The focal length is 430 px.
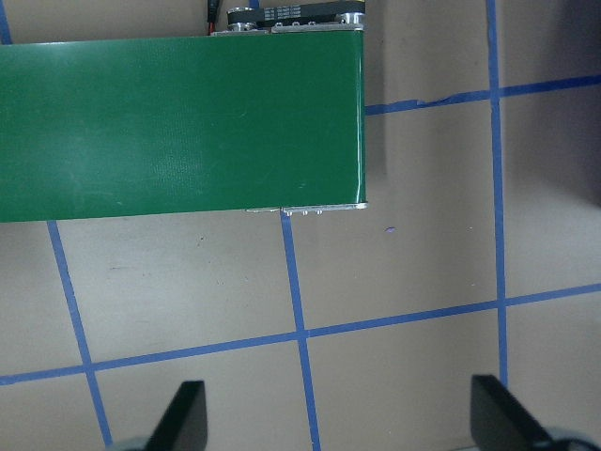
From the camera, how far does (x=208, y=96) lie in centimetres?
37.8

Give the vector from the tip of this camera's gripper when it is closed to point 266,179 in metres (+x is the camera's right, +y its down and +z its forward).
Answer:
(-0.047, -0.099, 0.235)

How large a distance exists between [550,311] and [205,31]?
50.3 centimetres

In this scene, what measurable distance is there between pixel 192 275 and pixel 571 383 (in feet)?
1.60

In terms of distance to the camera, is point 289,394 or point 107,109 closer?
point 107,109

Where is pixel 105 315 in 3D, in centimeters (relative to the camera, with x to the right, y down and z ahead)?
(-22.4, 10.3, 48.4)

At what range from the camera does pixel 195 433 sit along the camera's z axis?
0.433ft

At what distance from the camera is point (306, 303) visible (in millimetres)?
498

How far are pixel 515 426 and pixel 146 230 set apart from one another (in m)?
0.42

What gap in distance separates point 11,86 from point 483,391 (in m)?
0.42

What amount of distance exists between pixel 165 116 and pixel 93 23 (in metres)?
0.14

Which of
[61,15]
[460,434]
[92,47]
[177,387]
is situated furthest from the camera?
[460,434]

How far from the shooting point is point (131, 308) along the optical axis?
1.589 ft

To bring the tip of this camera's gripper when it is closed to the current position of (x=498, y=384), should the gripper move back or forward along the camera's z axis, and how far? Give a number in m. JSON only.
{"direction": "back", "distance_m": 0.025}

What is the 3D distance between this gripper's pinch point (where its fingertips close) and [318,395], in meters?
0.39

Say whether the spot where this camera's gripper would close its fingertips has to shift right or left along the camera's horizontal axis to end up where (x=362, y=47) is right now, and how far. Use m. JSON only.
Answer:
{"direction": "right", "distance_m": 0.038}

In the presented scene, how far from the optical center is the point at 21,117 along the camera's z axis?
14.62 inches

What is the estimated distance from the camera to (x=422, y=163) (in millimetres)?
473

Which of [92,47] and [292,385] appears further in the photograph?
[292,385]

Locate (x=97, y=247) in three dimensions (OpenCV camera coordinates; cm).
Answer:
(-22.5, 2.7, 46.7)

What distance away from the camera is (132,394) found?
0.51 m

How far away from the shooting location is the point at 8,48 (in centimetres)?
36.0

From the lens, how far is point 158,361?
19.69 inches

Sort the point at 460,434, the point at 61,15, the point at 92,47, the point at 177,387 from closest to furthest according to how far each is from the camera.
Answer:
the point at 92,47 < the point at 61,15 < the point at 177,387 < the point at 460,434

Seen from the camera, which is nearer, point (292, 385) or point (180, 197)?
point (180, 197)

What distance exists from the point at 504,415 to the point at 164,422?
0.09 meters

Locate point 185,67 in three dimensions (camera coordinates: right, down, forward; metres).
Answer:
(-0.103, -0.133, 0.372)
